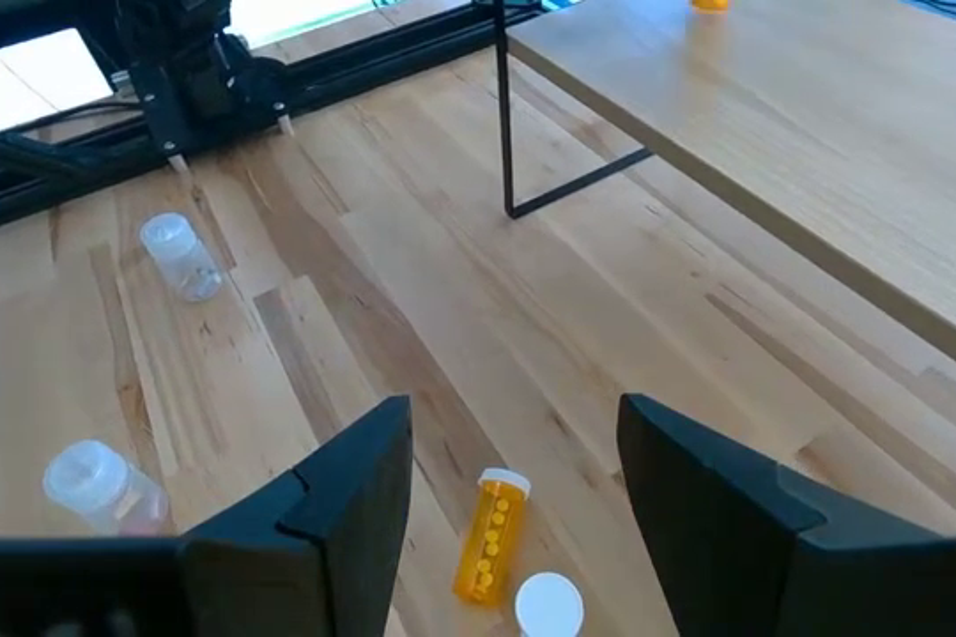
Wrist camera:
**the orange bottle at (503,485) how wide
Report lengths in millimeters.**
25

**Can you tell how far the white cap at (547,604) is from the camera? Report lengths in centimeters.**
22.3

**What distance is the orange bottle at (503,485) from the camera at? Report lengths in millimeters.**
296

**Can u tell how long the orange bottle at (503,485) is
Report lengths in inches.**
2.5

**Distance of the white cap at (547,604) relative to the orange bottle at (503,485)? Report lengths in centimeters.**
7.9

